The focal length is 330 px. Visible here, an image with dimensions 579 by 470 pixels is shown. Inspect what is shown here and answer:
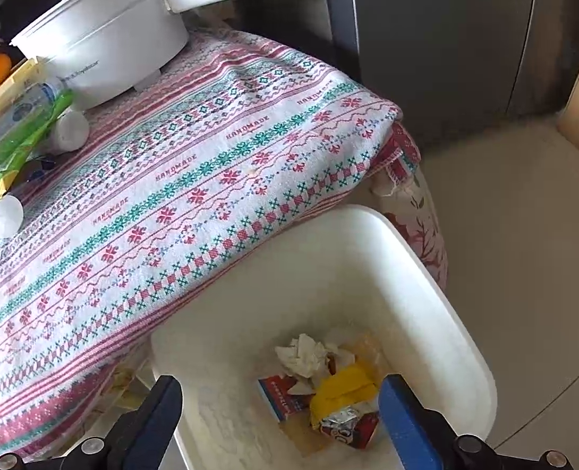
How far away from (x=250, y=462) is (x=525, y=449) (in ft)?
1.392

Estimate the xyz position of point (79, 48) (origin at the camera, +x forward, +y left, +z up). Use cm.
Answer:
(29.3, 24.7, 24.4)

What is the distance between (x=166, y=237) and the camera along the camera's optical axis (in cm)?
22.9

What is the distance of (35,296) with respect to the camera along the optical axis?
23.3 cm

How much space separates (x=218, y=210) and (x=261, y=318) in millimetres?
153

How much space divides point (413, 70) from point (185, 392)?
0.523m

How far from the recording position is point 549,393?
0.359m

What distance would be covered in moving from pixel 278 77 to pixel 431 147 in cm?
45.9

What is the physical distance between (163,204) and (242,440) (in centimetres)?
23.8

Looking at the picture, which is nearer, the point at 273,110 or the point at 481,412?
the point at 481,412

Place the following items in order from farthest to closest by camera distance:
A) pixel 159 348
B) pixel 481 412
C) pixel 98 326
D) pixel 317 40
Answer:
pixel 317 40
pixel 159 348
pixel 98 326
pixel 481 412

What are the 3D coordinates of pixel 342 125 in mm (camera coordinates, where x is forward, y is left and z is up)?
(235, -39, 83)

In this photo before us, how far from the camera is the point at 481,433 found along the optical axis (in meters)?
0.161

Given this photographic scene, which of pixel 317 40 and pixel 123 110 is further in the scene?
pixel 317 40

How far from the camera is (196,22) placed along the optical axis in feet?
1.683

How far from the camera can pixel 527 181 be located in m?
0.579

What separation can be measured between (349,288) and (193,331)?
0.575 feet

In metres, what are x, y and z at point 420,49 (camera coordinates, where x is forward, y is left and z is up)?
(0.416, -0.197, 0.294)

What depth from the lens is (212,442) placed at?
0.722 ft

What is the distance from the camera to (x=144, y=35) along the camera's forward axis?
0.337m

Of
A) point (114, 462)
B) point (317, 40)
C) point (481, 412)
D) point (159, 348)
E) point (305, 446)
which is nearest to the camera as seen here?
point (114, 462)

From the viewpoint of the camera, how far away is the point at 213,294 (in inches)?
10.30
